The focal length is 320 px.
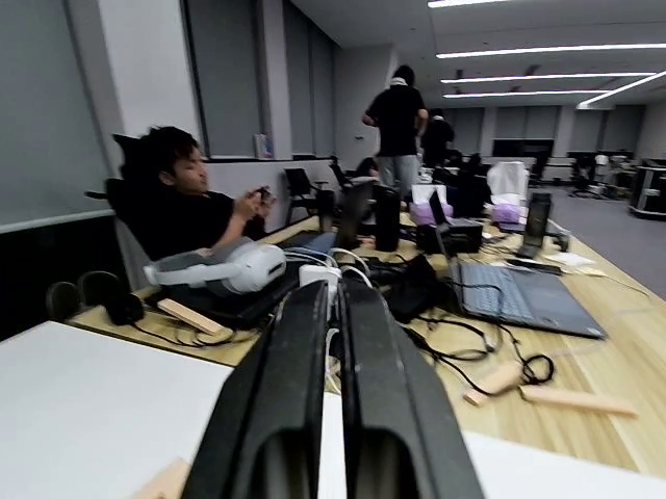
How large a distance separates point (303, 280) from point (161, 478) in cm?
36.6

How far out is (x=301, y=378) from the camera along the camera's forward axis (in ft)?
0.204

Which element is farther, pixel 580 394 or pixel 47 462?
pixel 580 394

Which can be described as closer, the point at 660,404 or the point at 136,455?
the point at 136,455

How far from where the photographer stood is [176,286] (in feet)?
2.312

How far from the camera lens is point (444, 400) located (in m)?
0.060

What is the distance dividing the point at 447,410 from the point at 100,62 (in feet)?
5.769

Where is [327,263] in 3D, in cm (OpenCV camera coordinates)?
(-1.6, -1.2, 86.6)

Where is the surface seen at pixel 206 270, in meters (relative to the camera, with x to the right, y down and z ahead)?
(-0.254, 0.006, 0.635)

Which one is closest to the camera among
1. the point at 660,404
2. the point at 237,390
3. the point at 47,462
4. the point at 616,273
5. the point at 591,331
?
the point at 237,390

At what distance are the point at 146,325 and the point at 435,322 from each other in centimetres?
55.8

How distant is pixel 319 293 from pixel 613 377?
599 mm

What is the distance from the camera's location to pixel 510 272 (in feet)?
2.793

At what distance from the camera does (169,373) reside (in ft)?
1.512

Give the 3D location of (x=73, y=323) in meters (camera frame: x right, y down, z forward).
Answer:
(-0.493, 0.107, 0.599)

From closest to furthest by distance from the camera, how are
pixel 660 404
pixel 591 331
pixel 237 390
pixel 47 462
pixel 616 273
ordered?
pixel 237 390 < pixel 47 462 < pixel 660 404 < pixel 591 331 < pixel 616 273

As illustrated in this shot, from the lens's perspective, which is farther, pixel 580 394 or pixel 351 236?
pixel 351 236

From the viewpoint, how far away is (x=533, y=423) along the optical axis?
0.393m

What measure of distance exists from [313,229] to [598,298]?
989mm

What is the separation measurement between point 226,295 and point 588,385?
2.096ft

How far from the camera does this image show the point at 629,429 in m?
0.380

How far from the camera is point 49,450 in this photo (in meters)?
0.335

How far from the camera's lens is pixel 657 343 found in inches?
22.07
